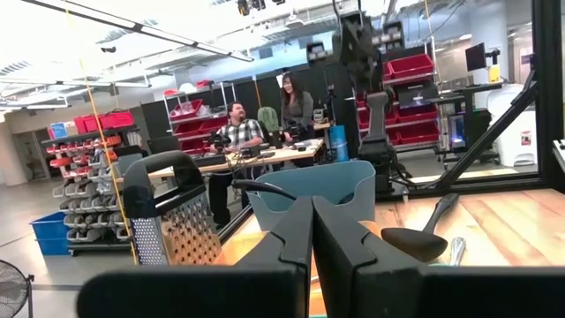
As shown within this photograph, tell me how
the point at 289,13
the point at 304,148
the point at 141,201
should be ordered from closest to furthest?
the point at 141,201 → the point at 304,148 → the point at 289,13

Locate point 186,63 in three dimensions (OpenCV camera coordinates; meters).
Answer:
(-1.721, -1.726, 4.991)

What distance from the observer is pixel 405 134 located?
3.710 meters

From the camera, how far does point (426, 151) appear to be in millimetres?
3984

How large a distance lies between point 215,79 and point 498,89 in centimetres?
412.3

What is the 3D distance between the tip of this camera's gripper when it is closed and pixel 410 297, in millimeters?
73

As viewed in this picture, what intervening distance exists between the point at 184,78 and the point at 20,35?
2.173 m

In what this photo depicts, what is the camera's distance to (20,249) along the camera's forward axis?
3379 mm

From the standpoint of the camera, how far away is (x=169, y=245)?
0.376 metres

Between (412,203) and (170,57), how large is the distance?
508.9 centimetres

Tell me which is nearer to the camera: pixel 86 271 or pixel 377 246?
pixel 377 246

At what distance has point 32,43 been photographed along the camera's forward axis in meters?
3.737

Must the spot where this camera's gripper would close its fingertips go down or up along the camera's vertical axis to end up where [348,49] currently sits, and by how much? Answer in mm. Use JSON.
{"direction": "up", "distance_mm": 222}

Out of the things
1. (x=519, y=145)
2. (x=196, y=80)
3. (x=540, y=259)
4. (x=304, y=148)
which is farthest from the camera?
(x=196, y=80)

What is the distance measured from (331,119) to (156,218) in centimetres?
356.5

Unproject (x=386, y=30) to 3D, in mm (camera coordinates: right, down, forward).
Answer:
(188, -243, 527)

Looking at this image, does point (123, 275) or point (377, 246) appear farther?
point (377, 246)

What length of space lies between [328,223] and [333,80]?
13.121 ft

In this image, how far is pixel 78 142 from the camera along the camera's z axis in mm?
2786

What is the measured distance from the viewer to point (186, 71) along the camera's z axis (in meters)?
5.093

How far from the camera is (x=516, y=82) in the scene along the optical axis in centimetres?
336.3

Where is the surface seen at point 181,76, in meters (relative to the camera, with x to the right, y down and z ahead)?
(-1.855, -1.528, 5.107)

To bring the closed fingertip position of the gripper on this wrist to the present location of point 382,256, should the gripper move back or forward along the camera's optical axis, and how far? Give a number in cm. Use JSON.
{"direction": "back", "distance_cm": 4.8}

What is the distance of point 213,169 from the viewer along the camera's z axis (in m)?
2.326

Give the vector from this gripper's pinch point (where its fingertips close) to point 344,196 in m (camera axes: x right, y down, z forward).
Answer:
(0.141, 0.069, 0.613)

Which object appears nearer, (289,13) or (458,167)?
(458,167)

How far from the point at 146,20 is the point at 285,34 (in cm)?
215.2
